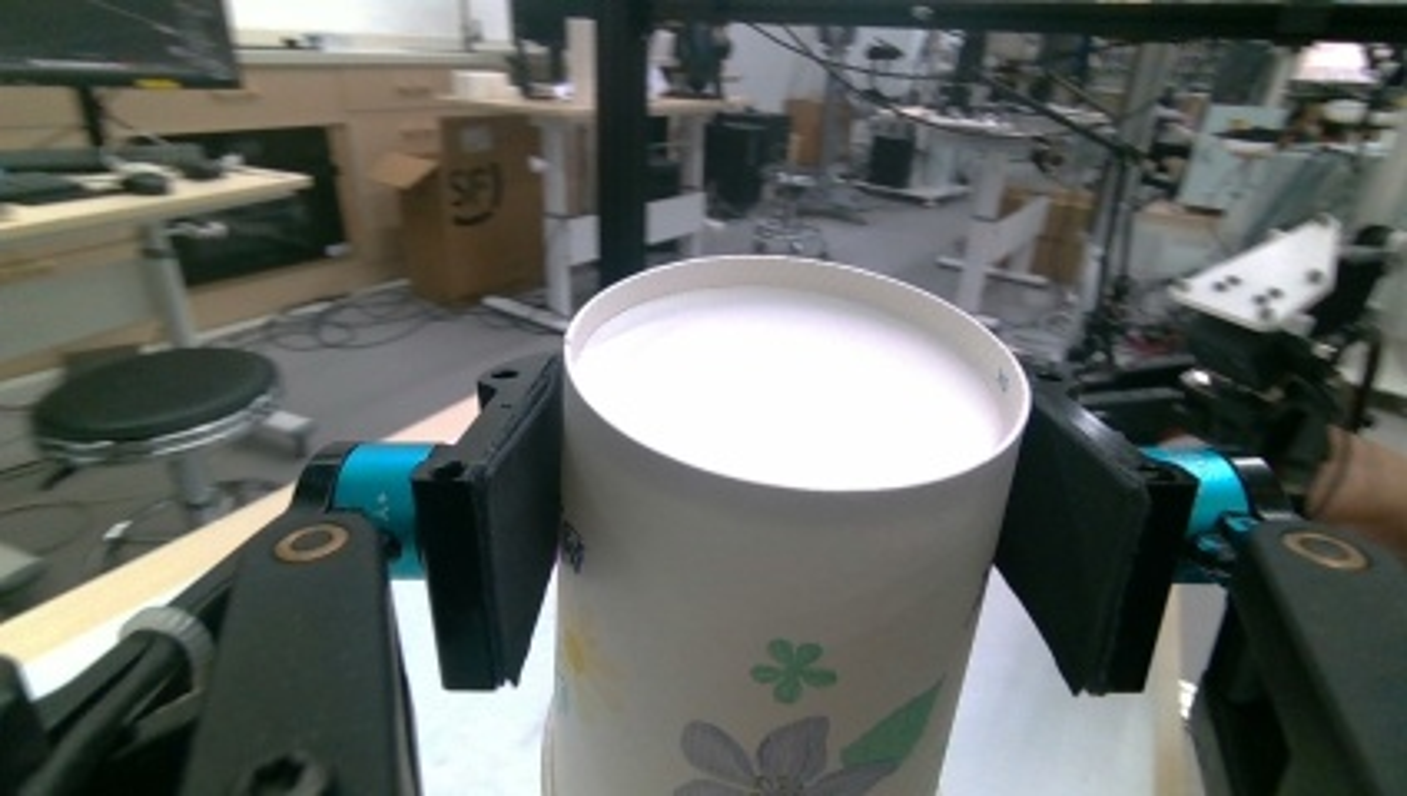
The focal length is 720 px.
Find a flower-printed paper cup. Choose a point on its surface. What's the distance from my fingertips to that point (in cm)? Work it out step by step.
Where the fingertips would meet: at (765, 444), depth: about 11.4 cm
Flower-printed paper cup: at (798, 406), depth: about 8.7 cm
Ahead = object depth - fingertip depth = 8.7 - 11.4 = -2.7 cm
Right of the fingertips: about 0.2 cm
Down from the fingertips: about -0.6 cm
Total distance = sqrt(ahead^2 + right^2 + down^2) = sqrt((-2.7)^2 + 0.2^2 + (-0.6)^2) = 2.8 cm
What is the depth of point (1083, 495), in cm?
8.1
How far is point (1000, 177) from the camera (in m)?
2.507
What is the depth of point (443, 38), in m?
3.349
